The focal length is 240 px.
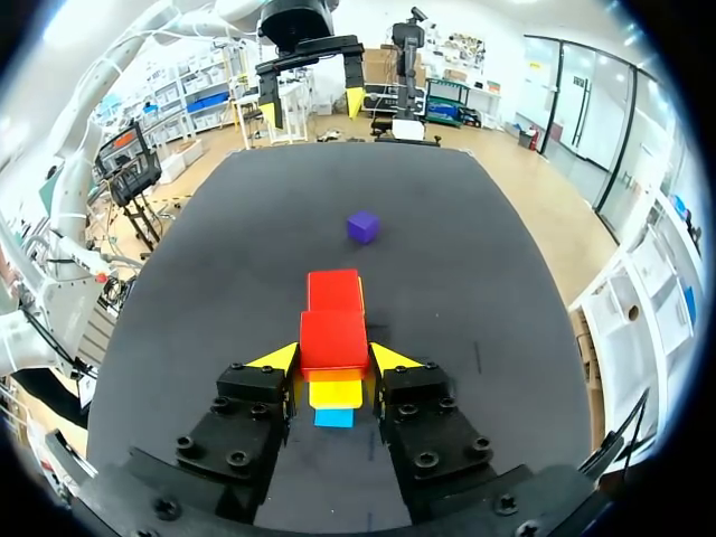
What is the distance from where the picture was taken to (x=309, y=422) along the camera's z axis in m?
0.176

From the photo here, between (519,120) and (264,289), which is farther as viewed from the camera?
(519,120)

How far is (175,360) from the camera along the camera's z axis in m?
0.208

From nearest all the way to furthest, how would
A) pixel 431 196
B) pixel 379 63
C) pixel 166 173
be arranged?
pixel 431 196
pixel 166 173
pixel 379 63

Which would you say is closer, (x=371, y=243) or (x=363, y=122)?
(x=371, y=243)

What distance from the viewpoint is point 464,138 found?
8.933 feet

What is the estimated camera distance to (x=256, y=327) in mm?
241

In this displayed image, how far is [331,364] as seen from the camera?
0.315ft

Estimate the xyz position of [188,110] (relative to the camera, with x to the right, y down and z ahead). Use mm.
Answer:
(-2853, -2785, 2999)

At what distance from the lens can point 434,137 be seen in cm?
249.9

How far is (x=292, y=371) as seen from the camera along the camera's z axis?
8.8 centimetres

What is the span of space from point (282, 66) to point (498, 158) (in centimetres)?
311.5

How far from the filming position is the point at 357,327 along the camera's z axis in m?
0.105

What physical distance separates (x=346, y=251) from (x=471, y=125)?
432.8 centimetres

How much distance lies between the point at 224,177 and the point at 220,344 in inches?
15.91

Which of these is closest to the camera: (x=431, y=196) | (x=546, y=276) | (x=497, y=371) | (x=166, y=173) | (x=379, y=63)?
(x=497, y=371)

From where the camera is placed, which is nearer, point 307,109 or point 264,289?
point 264,289

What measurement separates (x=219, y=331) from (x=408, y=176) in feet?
1.377

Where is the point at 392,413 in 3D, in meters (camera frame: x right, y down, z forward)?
(0.016, 0.050, 0.064)

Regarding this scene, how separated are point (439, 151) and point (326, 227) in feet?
1.316

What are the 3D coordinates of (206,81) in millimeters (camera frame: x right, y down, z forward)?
(-2367, -3119, 2678)

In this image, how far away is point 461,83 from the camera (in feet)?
9.194

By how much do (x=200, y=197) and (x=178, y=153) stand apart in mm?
2842
